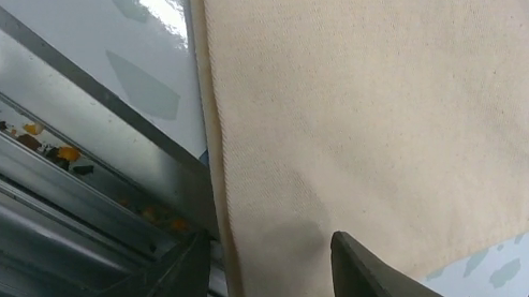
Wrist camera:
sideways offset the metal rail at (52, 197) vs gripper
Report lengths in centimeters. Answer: Left by 5.9 cm.
